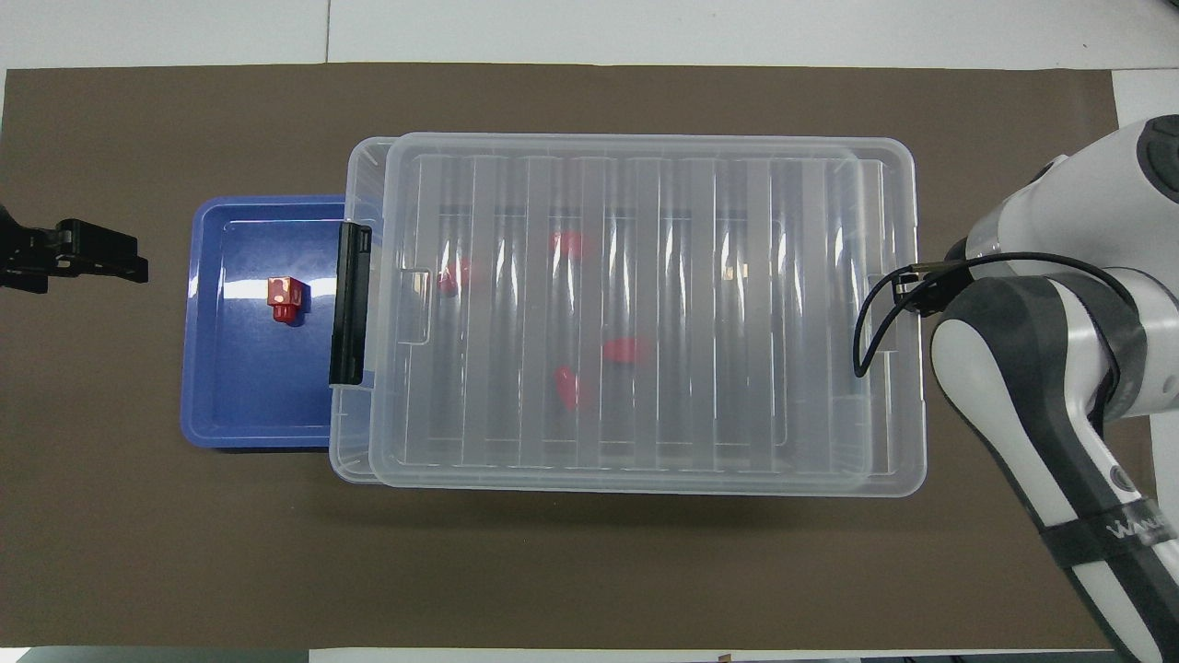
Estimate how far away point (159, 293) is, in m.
0.861
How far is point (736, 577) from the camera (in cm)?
81.8
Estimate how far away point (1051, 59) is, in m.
0.903
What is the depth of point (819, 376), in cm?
67.3
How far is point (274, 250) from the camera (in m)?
0.874
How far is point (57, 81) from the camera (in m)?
0.914
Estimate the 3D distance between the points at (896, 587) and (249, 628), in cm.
83.7
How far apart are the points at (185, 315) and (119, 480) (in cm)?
23.6
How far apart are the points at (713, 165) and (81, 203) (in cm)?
86.7
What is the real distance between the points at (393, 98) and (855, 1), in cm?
68.0
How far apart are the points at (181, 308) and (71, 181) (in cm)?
25.5
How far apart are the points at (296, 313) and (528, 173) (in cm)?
38.3
